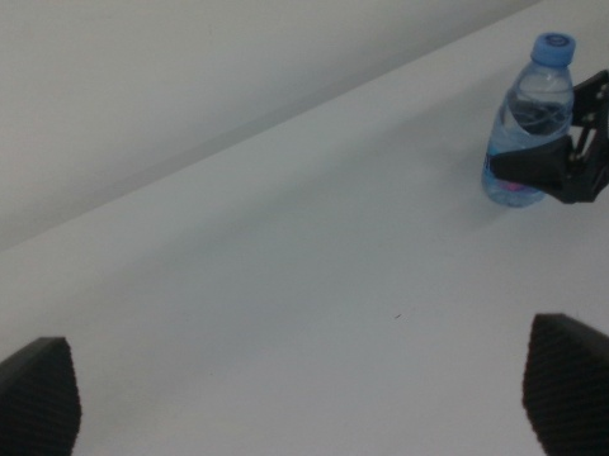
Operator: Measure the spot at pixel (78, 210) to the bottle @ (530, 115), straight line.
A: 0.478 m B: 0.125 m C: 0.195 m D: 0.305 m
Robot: A
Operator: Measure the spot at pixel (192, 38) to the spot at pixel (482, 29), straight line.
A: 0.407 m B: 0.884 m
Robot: A
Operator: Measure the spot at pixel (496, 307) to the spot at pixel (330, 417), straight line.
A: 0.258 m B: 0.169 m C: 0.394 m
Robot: B
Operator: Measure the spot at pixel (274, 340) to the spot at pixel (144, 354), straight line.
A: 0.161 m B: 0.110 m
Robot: B
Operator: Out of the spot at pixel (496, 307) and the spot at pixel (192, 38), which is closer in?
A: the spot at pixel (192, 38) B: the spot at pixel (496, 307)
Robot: B
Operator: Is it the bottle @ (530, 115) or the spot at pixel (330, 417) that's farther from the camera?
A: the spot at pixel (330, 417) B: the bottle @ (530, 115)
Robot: B
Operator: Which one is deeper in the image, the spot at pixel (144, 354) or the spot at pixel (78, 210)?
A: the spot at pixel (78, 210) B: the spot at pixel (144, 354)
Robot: A
